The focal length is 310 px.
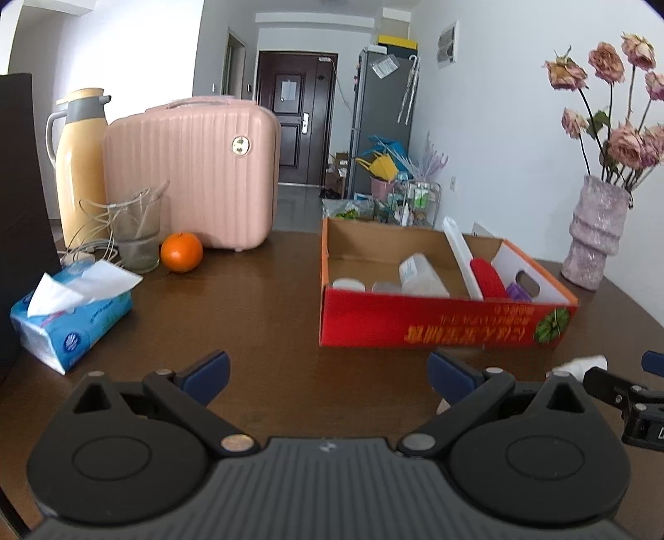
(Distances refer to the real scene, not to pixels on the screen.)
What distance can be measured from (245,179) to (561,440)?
46.3 cm

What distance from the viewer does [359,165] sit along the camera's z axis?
9.471ft

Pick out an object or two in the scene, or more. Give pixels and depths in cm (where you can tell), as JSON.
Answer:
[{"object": "pink case", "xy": [191, 174], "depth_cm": 42.2}, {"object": "tissue pack", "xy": [70, 315], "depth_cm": 22.8}, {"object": "glass", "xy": [135, 234]}, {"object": "yellow thermos", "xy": [79, 166], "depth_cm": 39.3}, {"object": "translucent plastic bottle", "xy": [421, 276], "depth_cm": 34.1}]

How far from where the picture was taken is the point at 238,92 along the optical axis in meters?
3.401

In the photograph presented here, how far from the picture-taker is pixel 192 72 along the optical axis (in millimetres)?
2011

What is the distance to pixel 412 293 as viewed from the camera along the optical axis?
1.112ft

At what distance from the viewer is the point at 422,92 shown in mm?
2358

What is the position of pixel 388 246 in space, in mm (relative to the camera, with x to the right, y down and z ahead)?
(97, -50, 507)

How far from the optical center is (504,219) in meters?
1.239

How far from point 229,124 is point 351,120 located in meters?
4.410

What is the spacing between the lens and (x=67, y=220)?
42.3 cm

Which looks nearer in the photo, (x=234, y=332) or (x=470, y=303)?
(x=470, y=303)

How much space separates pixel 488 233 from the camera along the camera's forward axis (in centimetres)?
136.0

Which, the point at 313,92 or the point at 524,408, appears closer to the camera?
the point at 524,408

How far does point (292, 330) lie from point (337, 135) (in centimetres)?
455.8

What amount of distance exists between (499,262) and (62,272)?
0.674 metres

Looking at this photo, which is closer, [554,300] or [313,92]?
[554,300]

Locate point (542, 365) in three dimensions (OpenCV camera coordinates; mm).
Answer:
(260, 108, 304)
